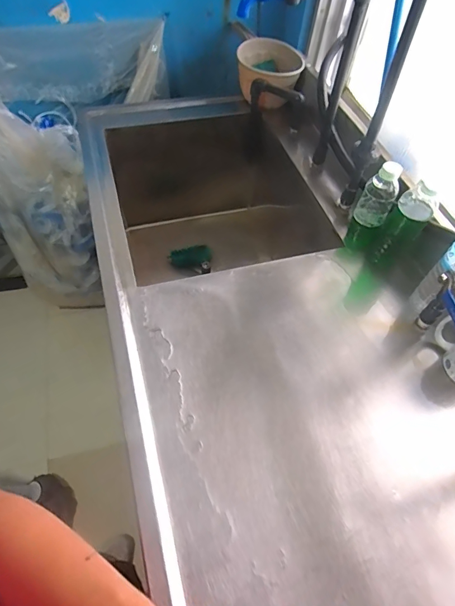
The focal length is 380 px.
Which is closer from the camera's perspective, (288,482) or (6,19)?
(288,482)

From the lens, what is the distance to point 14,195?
108.1 centimetres

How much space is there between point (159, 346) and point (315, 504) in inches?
12.83

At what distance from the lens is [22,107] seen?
106.4cm

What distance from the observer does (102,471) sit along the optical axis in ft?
4.274

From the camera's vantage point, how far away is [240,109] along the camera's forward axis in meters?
1.045

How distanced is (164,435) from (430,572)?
0.381m

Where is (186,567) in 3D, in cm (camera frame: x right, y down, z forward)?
(-5.0, 32.3, 46.5)

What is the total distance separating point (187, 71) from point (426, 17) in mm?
625

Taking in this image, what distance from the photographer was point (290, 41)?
3.519ft

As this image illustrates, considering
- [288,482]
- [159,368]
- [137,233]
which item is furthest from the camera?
[137,233]

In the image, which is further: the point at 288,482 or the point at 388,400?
the point at 388,400

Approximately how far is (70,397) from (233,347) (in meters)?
1.148

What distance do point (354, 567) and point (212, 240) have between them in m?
0.965

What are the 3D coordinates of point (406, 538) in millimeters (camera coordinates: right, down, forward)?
(231, 305, 494)

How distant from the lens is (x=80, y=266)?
124.5cm

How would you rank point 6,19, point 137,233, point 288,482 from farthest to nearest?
1. point 137,233
2. point 6,19
3. point 288,482

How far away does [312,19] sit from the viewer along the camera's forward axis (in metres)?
1.005

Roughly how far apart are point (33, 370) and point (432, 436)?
1.442 metres

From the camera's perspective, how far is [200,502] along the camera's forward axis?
1.659 ft

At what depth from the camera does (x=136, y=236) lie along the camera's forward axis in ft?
3.953

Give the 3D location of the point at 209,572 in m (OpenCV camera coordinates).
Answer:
(-0.022, 0.329, 0.465)

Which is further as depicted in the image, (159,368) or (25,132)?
(25,132)
